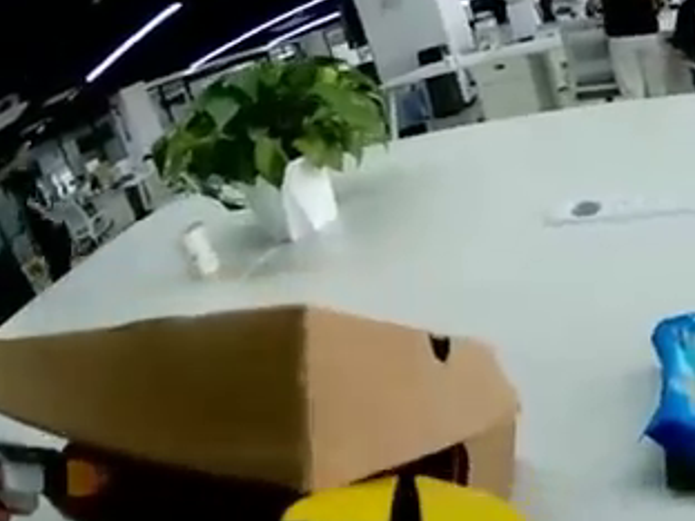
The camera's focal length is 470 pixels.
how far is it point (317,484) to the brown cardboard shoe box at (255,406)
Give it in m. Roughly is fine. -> 0.02
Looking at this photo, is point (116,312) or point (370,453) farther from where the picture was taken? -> point (116,312)
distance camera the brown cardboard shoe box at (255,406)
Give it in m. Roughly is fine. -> 0.10
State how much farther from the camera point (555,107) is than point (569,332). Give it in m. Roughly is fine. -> 2.68
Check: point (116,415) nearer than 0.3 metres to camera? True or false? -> True.
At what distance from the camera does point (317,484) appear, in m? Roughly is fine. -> 0.09
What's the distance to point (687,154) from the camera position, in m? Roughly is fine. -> 0.53
